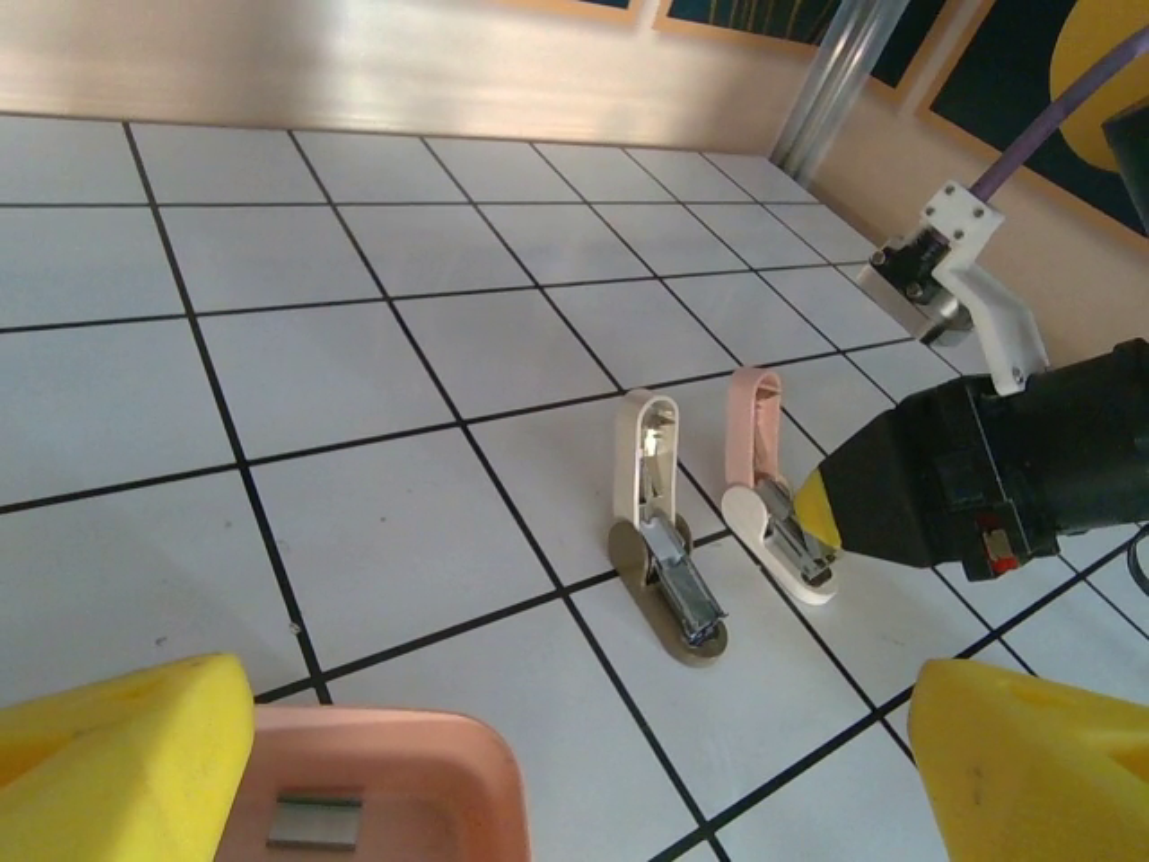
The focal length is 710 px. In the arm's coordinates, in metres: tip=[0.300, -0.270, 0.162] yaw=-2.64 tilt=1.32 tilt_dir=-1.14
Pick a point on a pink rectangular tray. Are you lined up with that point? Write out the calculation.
Pink rectangular tray: at (422, 764)
Where the gripper would land, going straight down: below the picture
Error right in the picture ≈ -0.007 m
Error up in the picture ≈ 0.044 m
Picture right, in the arm's axes = (cos(yaw), sin(yaw)) = (cos(-2.64), sin(-2.64)) = (-0.877, -0.481)
Picture up, in the arm's axes = (-sin(yaw), cos(yaw)) = (0.481, -0.877)
Move = error right × picture right + error up × picture up = -0.007 × (-0.877, -0.481) + 0.044 × (0.481, -0.877) = (0.027, -0.035) m
Goal = tip + move = (0.300, -0.270) + (0.027, -0.035) = (0.327, -0.305) m
Distance to move = √(0.027² + (-0.035)²) = 0.044 m
Lined up (within 0.02 m)? 0.044 ≥ 0.02, so no
